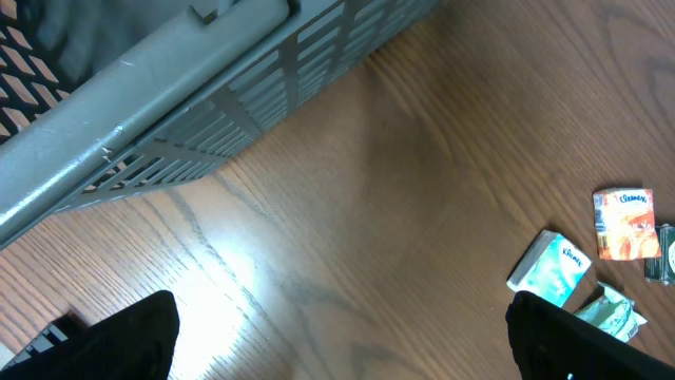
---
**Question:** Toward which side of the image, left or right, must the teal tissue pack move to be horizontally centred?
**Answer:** Left.

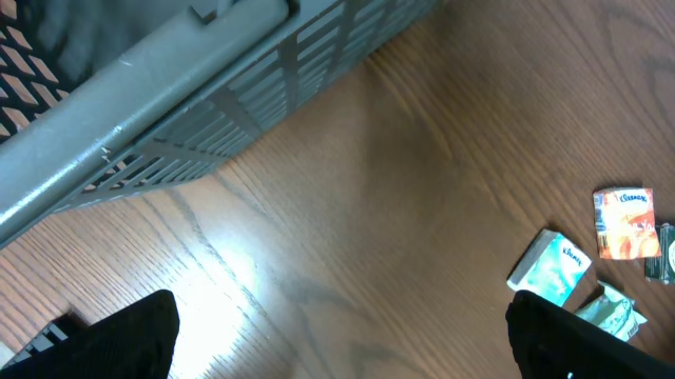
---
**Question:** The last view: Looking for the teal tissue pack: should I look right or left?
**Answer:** Right.

